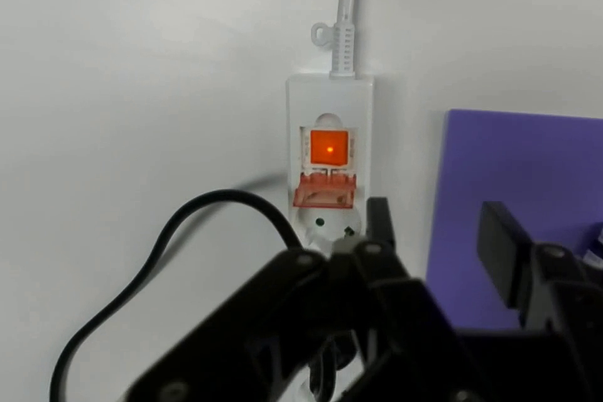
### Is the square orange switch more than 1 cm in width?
Yes.

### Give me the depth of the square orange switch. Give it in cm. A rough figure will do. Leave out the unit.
26

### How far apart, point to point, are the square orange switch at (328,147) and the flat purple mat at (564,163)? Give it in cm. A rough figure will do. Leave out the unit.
16

